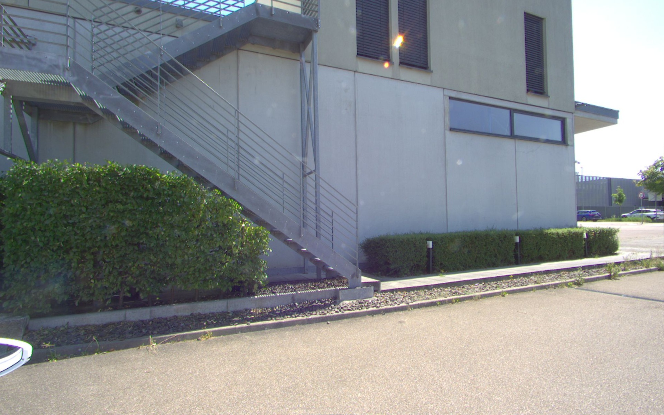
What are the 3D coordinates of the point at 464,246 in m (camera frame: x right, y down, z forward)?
(3.19, 0.76, 8.17)

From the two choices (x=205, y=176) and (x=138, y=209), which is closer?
(x=138, y=209)

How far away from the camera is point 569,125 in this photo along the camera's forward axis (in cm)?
1200

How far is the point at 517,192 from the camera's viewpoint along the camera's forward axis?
35.4 feet

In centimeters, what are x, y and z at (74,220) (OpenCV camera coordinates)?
(-318, 7, 419)

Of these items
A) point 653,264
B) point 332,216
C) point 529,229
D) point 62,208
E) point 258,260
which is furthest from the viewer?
point 529,229

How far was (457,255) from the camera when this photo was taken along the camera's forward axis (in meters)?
8.11

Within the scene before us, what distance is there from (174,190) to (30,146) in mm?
2935

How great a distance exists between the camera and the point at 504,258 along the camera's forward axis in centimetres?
876

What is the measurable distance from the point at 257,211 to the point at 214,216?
63cm

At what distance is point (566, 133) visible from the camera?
39.3 feet

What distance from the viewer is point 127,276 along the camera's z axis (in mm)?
4766

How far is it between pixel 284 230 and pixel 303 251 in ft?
3.39

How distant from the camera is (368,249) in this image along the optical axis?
7939mm

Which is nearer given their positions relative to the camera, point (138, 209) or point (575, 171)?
point (138, 209)

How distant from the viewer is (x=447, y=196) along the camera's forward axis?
962 cm

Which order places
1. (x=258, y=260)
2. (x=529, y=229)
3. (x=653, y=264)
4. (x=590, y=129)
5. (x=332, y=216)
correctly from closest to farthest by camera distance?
(x=258, y=260) < (x=332, y=216) < (x=653, y=264) < (x=529, y=229) < (x=590, y=129)

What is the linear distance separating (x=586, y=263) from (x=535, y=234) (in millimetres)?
1701

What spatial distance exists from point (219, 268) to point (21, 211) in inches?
92.6

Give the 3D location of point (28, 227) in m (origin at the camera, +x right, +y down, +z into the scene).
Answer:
(-3.56, 0.16, 3.97)

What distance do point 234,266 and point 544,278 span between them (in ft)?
21.1

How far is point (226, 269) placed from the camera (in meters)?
4.92

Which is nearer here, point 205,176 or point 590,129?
point 205,176
